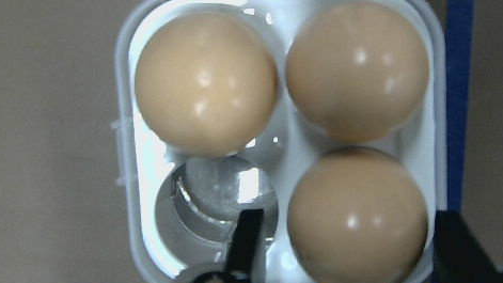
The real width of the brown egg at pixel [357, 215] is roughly 4.0 cm.
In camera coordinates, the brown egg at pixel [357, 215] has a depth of 13.2 cm.
